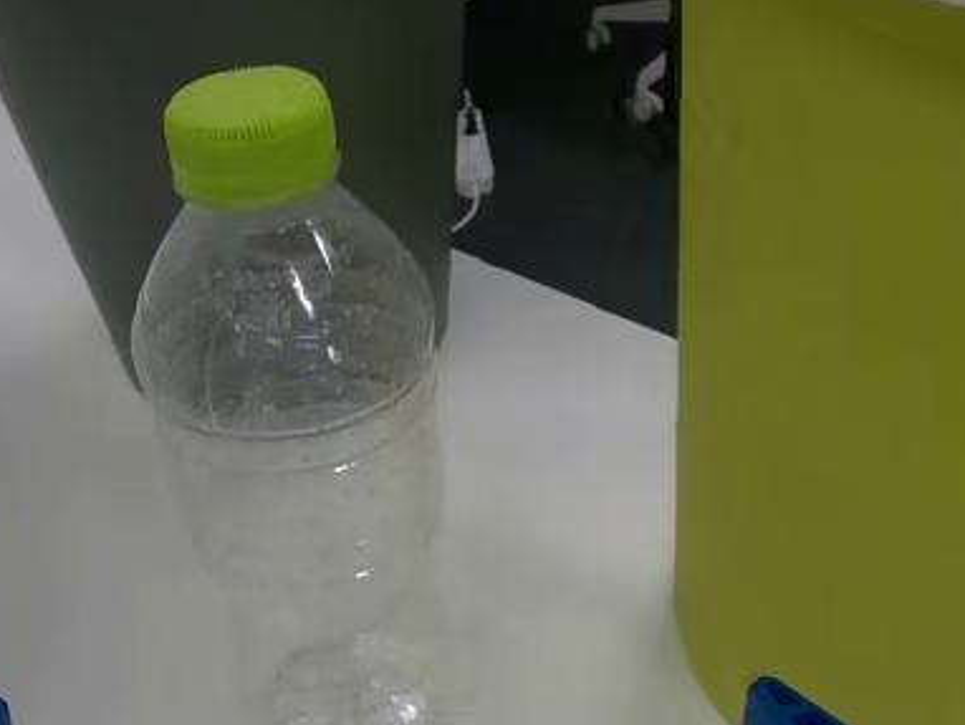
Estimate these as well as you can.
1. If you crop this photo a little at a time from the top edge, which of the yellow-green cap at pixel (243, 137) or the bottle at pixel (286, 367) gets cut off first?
the yellow-green cap
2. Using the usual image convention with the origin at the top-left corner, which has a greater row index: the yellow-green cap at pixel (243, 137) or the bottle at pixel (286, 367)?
the bottle
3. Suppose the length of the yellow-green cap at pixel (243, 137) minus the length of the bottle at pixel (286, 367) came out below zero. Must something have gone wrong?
no
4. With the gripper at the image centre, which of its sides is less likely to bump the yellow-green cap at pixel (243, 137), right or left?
right
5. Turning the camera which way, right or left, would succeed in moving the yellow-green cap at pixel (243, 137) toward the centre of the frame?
left
